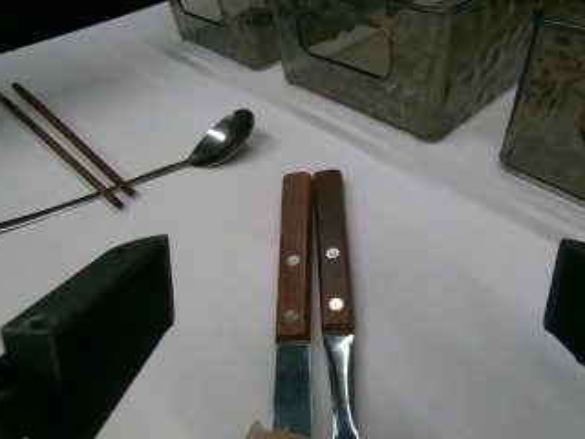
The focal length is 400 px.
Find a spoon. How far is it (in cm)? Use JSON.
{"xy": [222, 141], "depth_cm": 24.5}
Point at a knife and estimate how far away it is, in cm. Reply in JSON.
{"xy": [339, 317], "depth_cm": 15.4}
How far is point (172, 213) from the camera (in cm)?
22.5
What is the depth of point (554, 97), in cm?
17.5
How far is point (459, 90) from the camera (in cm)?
22.8
